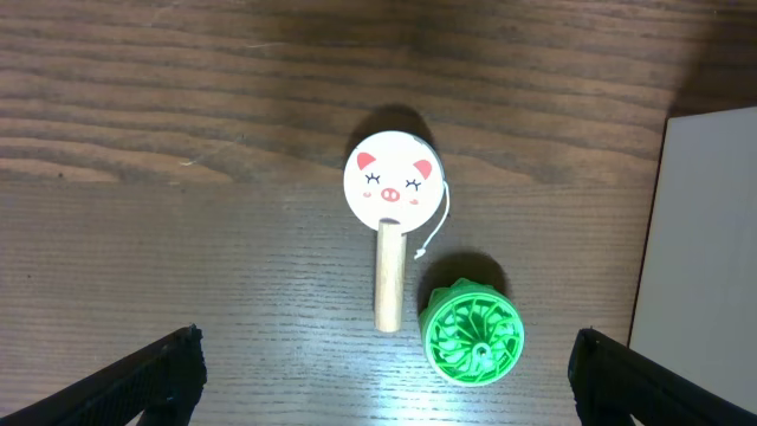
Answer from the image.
how much further forward from the jaw tips to the round green ridged toy
Answer in cm.
Answer:
7.6
how much further forward from the jaw tips to the wooden handle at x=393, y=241
Answer in cm.
Answer:
9.5
Lateral offset direction of the round green ridged toy relative to the TCP: left or right?
Answer:
right
